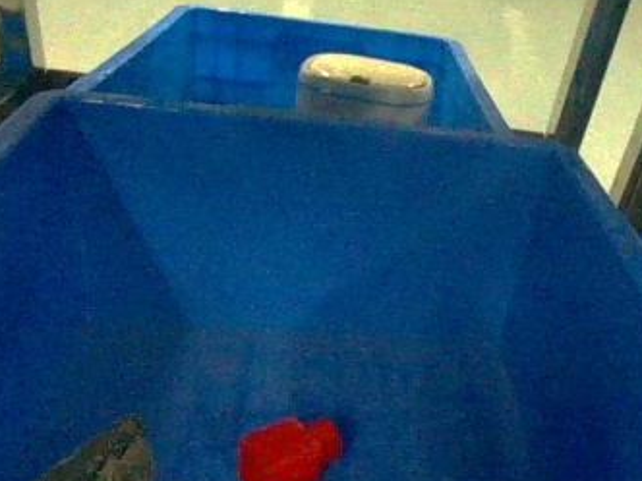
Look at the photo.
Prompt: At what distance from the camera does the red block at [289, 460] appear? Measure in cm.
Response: around 43.8cm

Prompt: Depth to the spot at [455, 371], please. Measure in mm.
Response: around 570mm

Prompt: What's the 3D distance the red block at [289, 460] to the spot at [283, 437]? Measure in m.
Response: around 0.016m

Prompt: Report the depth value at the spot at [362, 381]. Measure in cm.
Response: around 55.5cm

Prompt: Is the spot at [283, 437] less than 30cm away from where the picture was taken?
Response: no

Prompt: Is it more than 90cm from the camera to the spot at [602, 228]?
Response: no

